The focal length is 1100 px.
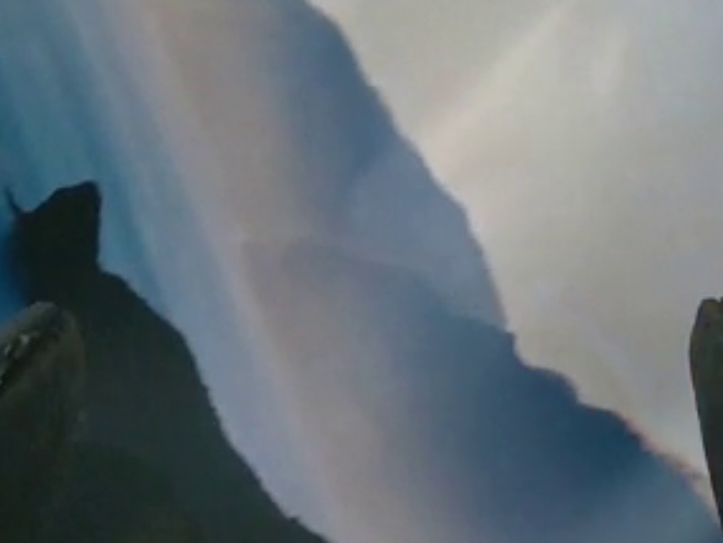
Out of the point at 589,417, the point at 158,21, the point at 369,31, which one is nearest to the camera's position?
the point at 589,417

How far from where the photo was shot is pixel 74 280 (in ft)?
0.820

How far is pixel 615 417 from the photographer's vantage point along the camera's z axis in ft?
0.596

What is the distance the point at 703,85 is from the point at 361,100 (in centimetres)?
6.5

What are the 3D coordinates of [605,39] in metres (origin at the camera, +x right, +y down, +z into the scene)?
(0.041, -0.039, 0.181)

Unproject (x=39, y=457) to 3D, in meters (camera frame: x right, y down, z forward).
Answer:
(-0.039, 0.022, 0.136)

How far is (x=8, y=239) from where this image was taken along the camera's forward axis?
26.3 centimetres

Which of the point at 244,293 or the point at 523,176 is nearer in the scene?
the point at 523,176

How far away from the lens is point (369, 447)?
207 millimetres

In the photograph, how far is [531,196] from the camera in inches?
7.44

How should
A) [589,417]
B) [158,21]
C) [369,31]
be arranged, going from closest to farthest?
[589,417] → [369,31] → [158,21]

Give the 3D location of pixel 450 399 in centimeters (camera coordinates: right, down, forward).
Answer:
(1.6, 2.2, 19.8)

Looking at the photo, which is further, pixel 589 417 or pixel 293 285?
pixel 293 285

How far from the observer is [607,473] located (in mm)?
182

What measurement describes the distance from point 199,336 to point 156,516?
4.0 centimetres

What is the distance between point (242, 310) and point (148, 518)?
51 mm

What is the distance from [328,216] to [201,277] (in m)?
0.033

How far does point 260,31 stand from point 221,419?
79 mm

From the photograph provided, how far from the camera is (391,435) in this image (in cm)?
20.4

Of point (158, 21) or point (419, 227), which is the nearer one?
point (419, 227)

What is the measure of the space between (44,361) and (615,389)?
0.304 feet

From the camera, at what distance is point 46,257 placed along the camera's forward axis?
0.837 feet

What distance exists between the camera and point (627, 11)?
17.8 cm
